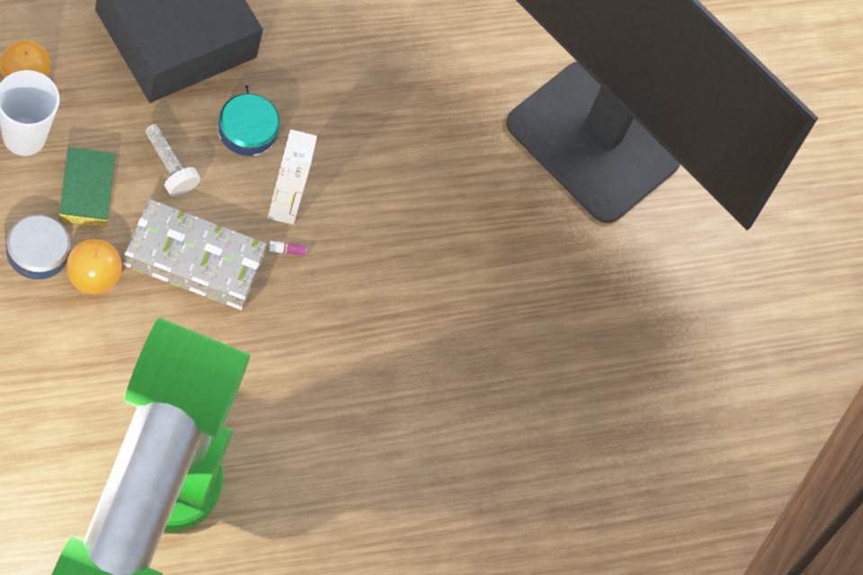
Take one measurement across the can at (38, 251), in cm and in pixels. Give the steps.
Physical span ≈ 8.9 cm
Edges: (38, 215), (38, 279)
Apparent span = 279 - 215 = 64 px
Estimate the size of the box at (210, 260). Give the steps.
Physical span ≈ 17.3 cm
Edges: (135, 231), (254, 277)
Apparent span = sqrt((254 - 135)^2 + (277 - 231)^2) = 128 px
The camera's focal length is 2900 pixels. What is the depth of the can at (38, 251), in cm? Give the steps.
Depth = focal length * physical span / apparent span = 2900 * 8.9 / 64 = 403.3 cm
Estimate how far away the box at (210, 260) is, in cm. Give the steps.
Depth = focal length * physical span / apparent span = 2900 * 17.3 / 128 = 392.0 cm
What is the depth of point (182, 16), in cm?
402.8
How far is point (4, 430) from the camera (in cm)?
382.4
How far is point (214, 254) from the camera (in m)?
3.94
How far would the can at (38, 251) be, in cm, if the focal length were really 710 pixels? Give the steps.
Depth = focal length * physical span / apparent span = 710 * 8.9 / 64 = 98.7 cm
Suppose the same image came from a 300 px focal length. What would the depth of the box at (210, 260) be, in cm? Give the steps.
Depth = focal length * physical span / apparent span = 300 * 17.3 / 128 = 40.5 cm
